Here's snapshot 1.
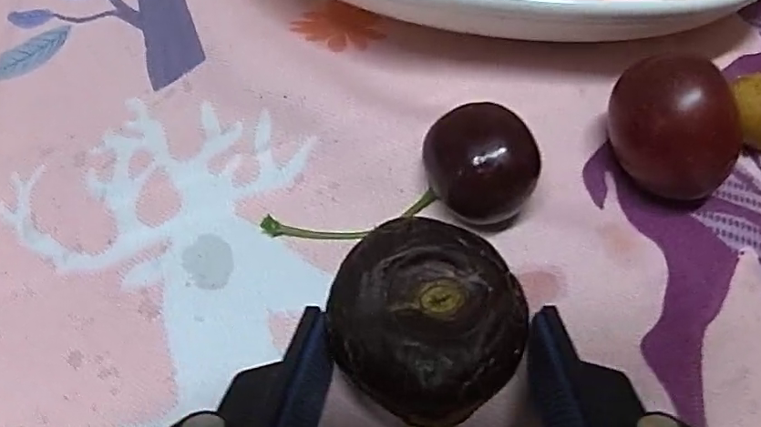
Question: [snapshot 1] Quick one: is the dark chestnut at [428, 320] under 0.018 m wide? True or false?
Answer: false

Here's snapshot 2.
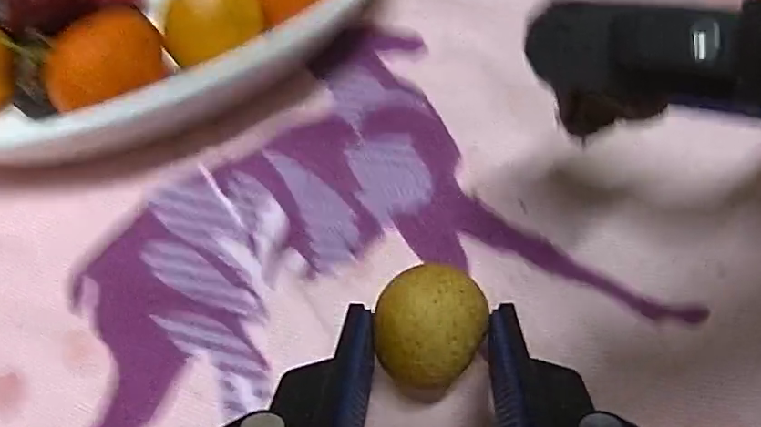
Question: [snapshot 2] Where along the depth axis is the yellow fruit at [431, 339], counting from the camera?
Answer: approx. 0.116 m

